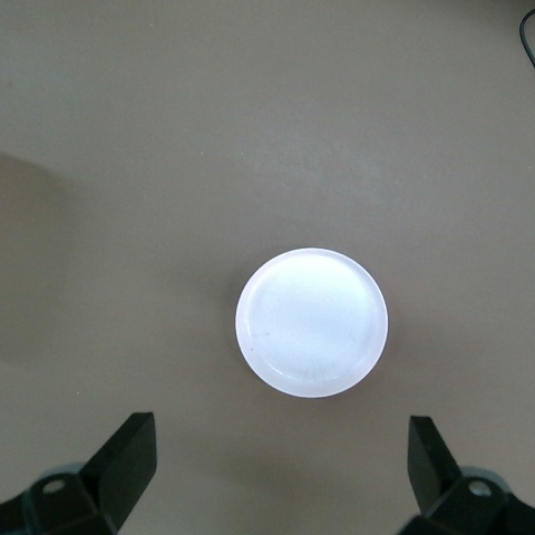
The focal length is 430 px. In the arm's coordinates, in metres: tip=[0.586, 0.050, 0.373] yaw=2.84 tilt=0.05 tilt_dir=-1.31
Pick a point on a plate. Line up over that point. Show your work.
Plate: pixel (310, 314)
Where the gripper would land: (312, 295)
Offset right in the image ≈ -0.002 m
Offset up in the image ≈ -0.024 m
Image right, in the arm's axes = (cos(yaw), sin(yaw)) = (cos(2.84), sin(2.84)) = (-0.955, 0.297)
Image up, in the arm's axes = (-sin(yaw), cos(yaw)) = (-0.297, -0.955)
Move = offset right × image right + offset up × image up = -0.002 × (-0.955, 0.297) + (-0.024) × (-0.297, -0.955) = (0.009, 0.022) m
New position = tip + move = (0.586, 0.050) + (0.009, 0.022) = (0.595, 0.072) m
Length of the move = √(0.009² + 0.022²) = 0.024 m
Already lined up (within 0.02 m)? 0.024 ≥ 0.02, so no
